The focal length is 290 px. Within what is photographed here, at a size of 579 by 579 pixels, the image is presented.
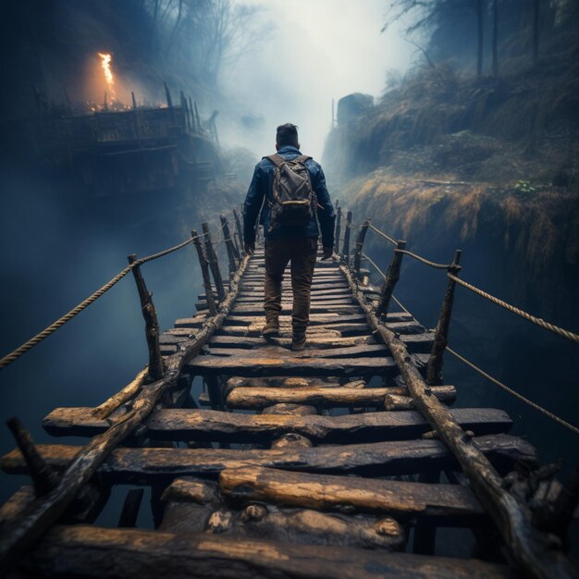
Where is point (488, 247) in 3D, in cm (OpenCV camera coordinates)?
(682, -144, 977)

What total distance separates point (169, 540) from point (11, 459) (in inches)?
54.7

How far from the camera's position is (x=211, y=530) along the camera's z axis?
1.53 m

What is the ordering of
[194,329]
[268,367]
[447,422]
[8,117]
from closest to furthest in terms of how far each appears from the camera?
[447,422], [268,367], [194,329], [8,117]

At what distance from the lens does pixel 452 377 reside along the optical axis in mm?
11484

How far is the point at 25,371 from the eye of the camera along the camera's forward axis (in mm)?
14969

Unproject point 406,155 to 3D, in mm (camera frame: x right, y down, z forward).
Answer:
(6088, -6954, 14852)

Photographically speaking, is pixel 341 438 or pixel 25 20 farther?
pixel 25 20

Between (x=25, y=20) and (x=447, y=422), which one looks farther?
(x=25, y=20)

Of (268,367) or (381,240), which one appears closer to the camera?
(268,367)

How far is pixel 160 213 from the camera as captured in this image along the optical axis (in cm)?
1856

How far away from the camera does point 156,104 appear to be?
2591 cm

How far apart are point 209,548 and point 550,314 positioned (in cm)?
1101

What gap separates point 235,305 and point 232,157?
24786 mm

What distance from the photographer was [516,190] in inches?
365

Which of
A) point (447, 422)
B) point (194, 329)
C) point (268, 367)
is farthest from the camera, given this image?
point (194, 329)

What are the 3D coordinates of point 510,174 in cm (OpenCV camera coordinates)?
(794, -414, 1027)

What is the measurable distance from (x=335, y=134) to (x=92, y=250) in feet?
75.9

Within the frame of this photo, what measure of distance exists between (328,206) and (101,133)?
16.9 m

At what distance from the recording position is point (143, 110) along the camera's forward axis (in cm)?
1591

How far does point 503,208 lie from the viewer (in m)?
9.09

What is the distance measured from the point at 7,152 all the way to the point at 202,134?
10.6 metres

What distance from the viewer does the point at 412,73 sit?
20156 mm
